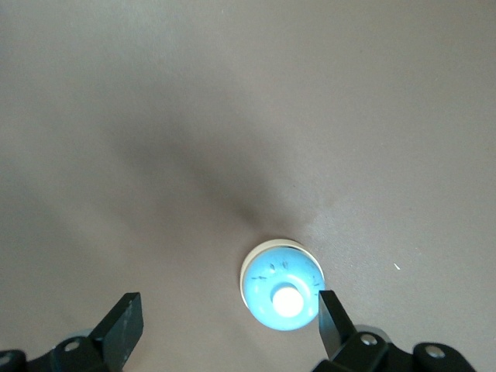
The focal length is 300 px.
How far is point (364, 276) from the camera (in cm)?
23.5
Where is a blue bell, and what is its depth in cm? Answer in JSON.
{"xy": [283, 284], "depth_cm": 19.9}
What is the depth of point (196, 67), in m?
0.230
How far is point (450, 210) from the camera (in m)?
0.232
